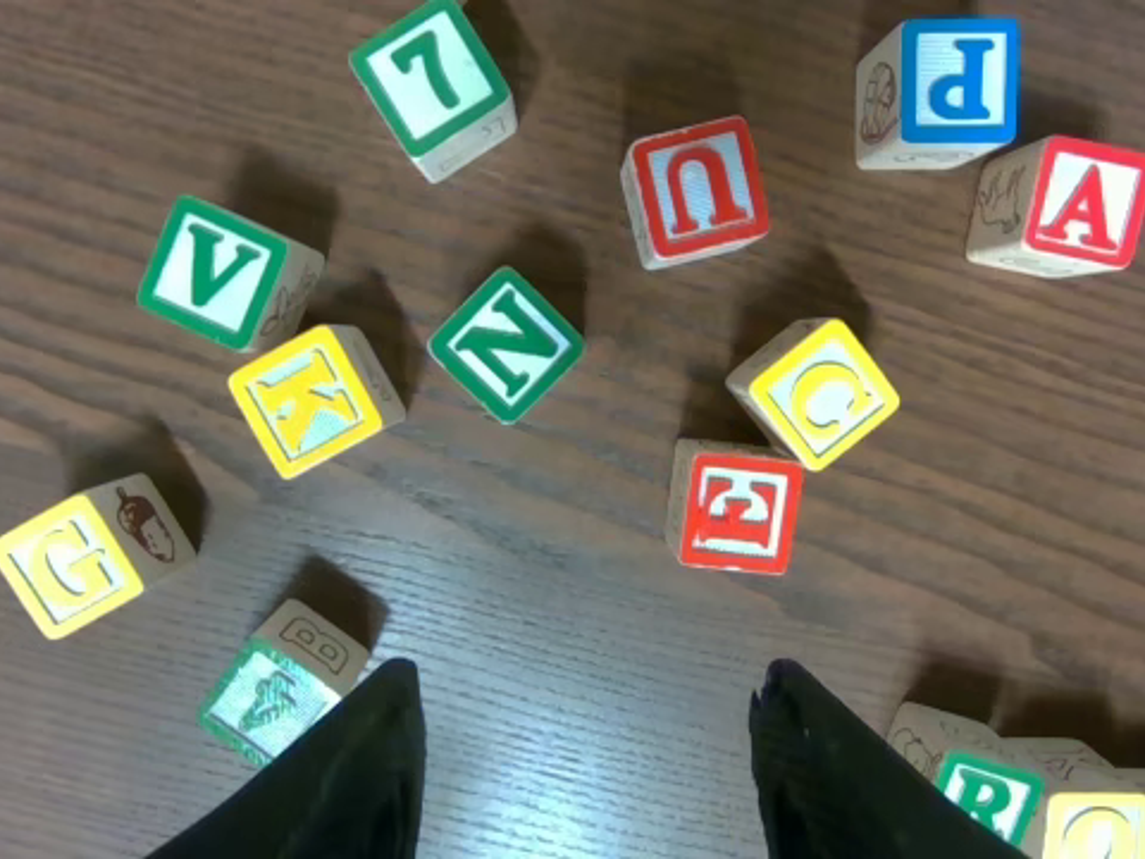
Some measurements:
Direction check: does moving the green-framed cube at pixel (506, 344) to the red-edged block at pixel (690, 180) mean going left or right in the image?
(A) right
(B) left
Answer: (A) right
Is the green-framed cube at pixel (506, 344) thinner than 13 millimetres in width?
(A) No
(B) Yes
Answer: (A) No
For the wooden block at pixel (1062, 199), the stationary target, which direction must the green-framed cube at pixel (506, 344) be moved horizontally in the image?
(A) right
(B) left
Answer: (A) right
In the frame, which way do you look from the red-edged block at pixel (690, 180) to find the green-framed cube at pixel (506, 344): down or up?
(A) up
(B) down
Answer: (B) down
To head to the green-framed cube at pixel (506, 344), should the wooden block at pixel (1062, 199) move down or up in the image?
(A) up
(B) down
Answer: (B) down
